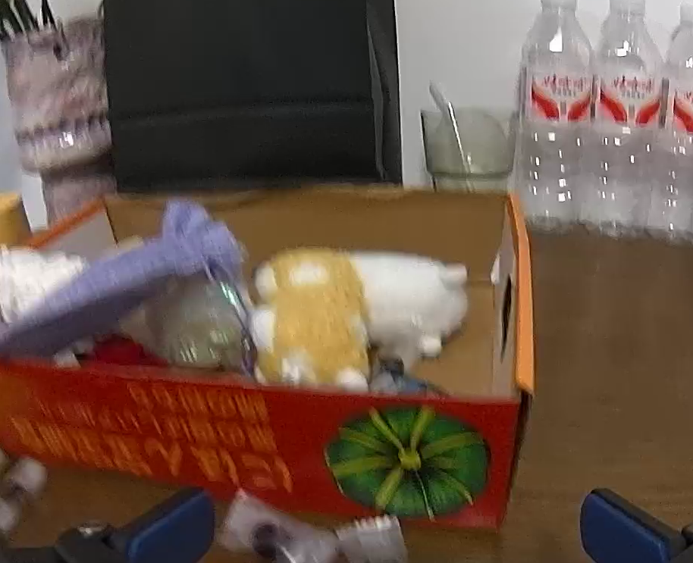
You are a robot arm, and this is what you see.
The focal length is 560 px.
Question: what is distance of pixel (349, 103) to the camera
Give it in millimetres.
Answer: approximately 422 mm

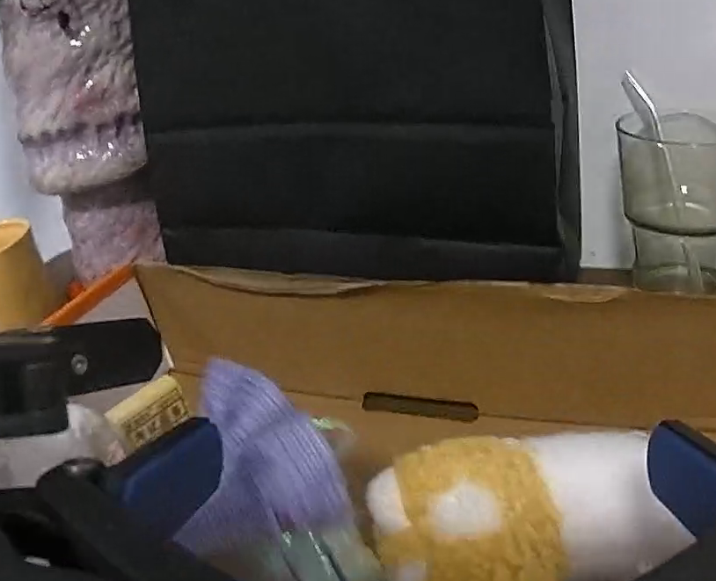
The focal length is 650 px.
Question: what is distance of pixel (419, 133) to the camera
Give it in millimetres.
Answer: approximately 317 mm

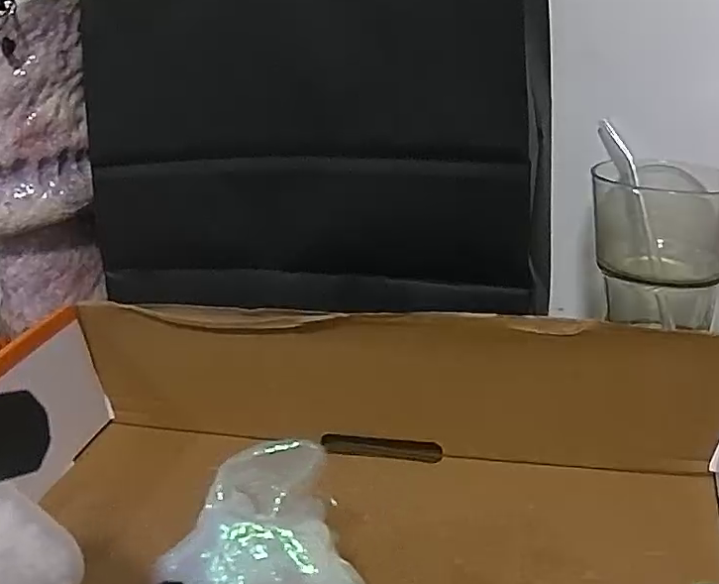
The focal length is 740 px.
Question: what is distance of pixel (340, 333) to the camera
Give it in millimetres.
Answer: approximately 324 mm

